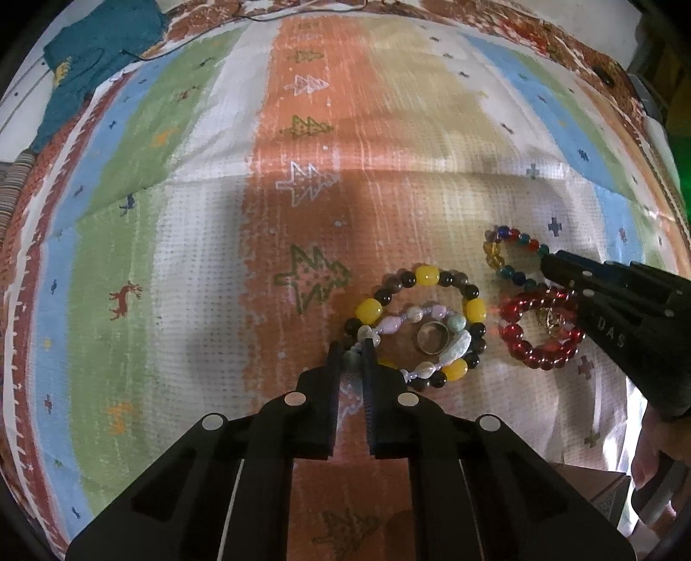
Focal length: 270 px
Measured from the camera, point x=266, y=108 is 7 inches away.
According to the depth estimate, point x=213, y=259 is 6 inches from the camera.
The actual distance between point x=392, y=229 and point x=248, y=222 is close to 4 inches.
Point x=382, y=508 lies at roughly 4 inches from the camera.
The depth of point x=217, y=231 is 6 inches.
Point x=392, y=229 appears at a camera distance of 6 inches.
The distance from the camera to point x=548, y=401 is 5 inches.
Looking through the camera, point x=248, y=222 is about 6 inches away.
